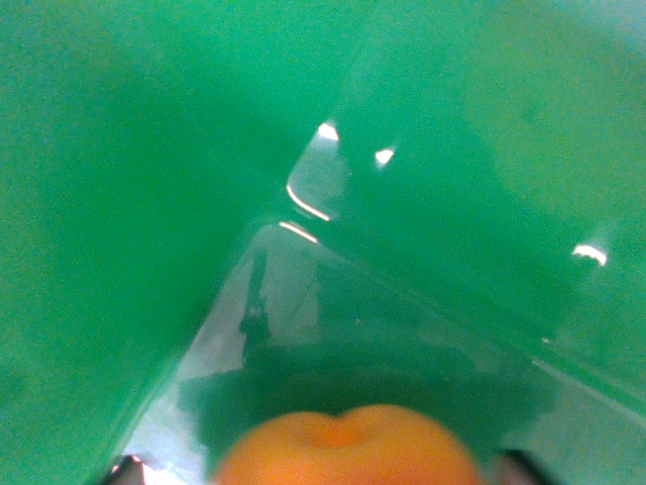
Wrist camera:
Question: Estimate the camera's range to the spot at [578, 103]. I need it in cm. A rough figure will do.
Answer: 16

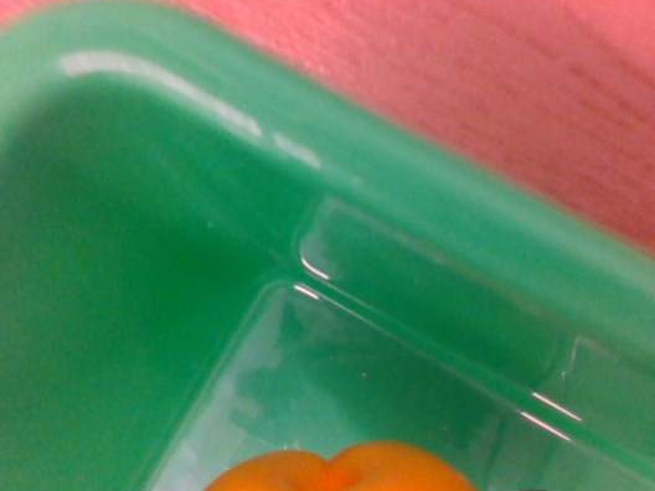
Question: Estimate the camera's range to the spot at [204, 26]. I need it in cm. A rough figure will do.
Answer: 9

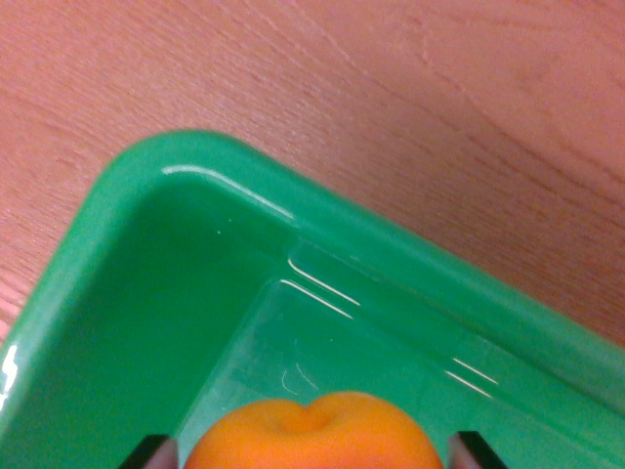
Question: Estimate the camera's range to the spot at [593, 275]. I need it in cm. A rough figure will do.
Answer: 25

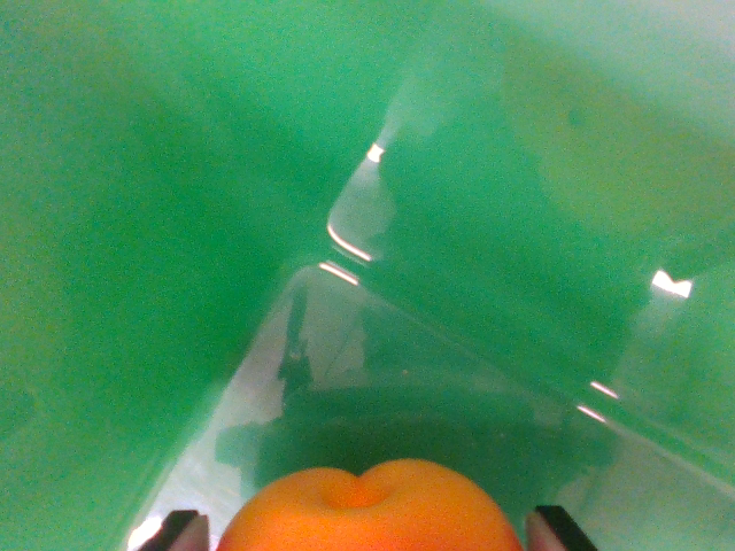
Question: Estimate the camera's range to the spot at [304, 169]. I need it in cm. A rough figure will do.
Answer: 17

